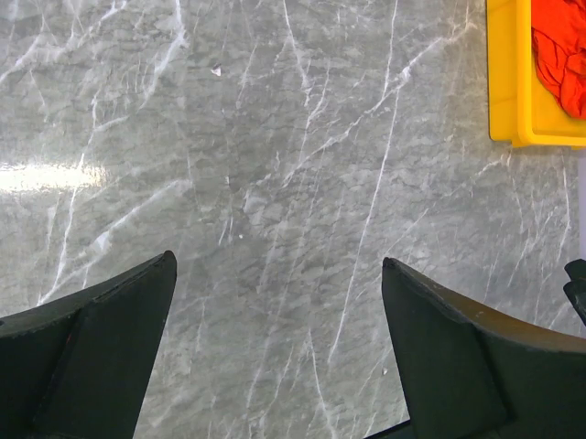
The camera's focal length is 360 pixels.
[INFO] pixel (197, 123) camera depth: 0.331 m
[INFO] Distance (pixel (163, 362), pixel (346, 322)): 0.197 m
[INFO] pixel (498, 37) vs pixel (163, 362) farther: pixel (498, 37)
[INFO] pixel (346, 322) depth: 0.406 m
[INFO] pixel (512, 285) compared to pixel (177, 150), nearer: pixel (177, 150)
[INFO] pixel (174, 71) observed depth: 0.322 m
